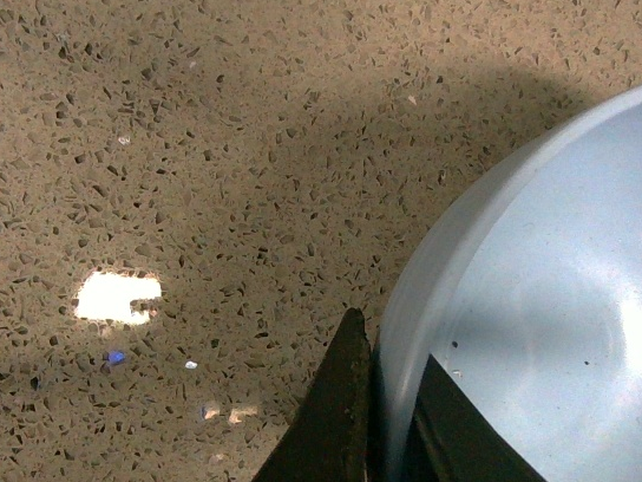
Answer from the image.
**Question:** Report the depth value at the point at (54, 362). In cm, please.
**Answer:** It's about 11.6cm away.

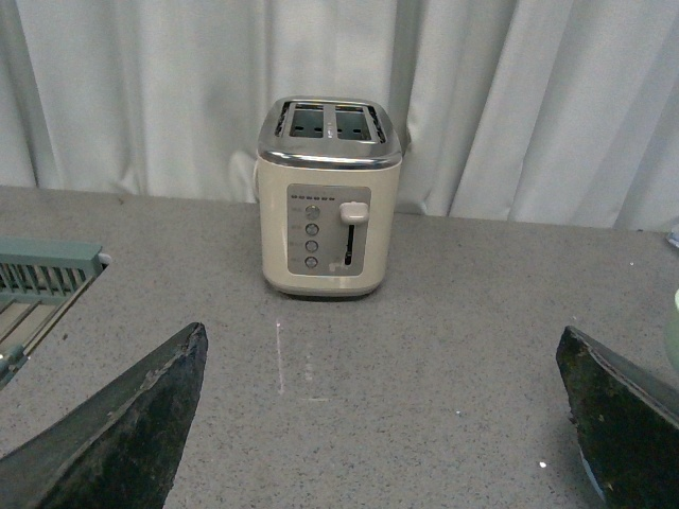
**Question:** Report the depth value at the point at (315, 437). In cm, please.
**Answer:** It's about 35.7cm away.

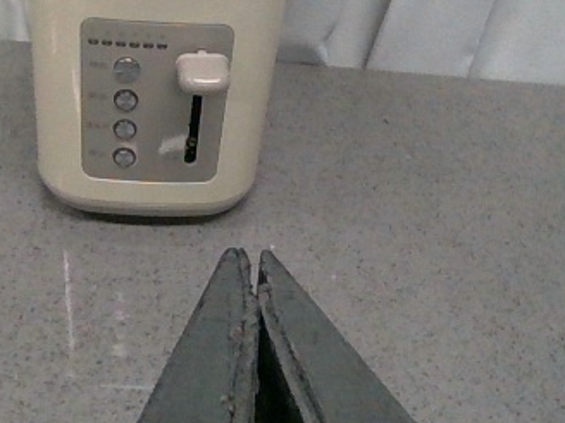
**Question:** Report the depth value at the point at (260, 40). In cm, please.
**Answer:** It's about 38.5cm away.

